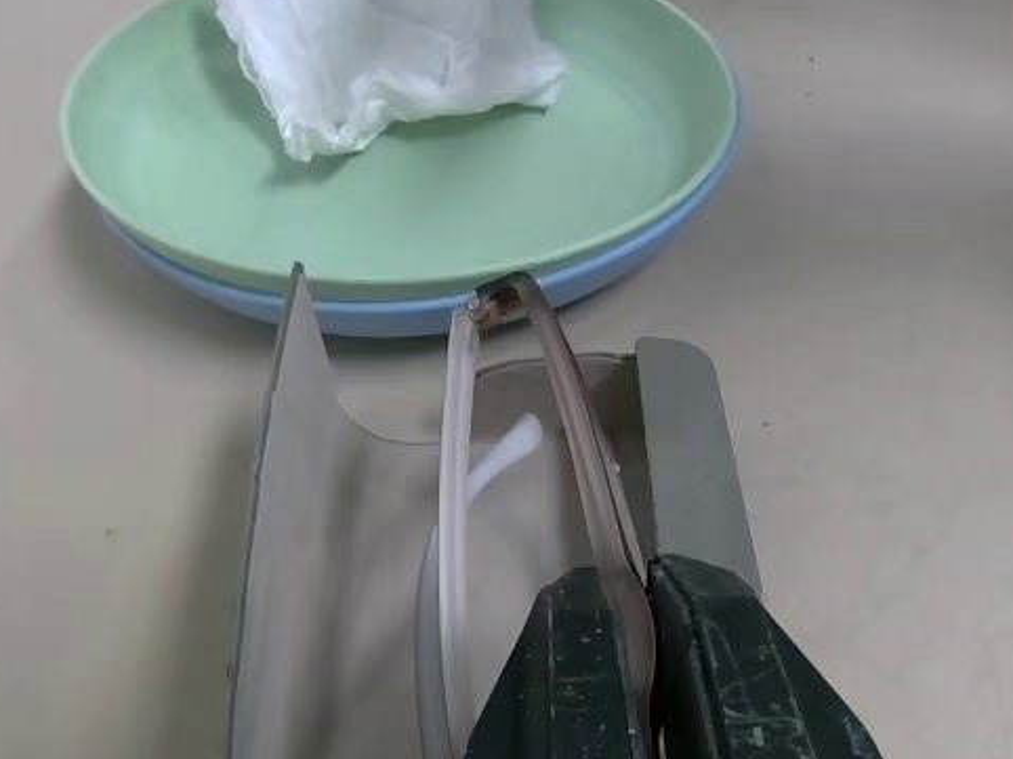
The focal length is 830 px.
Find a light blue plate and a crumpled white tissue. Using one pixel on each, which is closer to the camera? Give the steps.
Light blue plate: pixel (396, 308), depth ≈ 18.6 cm
Crumpled white tissue: pixel (383, 59), depth ≈ 25.6 cm
Compare the depths: 18.6 < 25.6
Closer to the camera: light blue plate
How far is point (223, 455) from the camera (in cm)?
18.8
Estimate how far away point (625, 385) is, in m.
0.183
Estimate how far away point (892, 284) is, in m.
0.214
